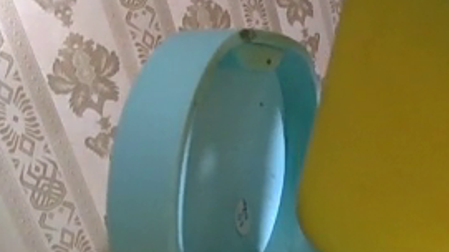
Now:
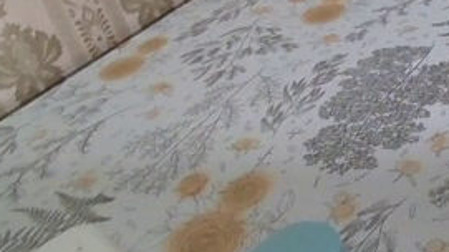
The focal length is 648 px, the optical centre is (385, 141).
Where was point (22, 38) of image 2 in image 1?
hidden
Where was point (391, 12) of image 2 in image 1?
out of view
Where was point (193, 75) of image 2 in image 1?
hidden
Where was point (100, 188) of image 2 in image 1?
out of view
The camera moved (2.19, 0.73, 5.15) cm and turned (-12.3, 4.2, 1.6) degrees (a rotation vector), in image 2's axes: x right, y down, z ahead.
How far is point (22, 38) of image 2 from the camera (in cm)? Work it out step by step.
In image 1: hidden, so can't triangulate
Estimated depth ~ 53.9 cm
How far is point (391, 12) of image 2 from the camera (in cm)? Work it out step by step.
In image 1: out of view, so can't triangulate
Estimated depth ~ 55.6 cm
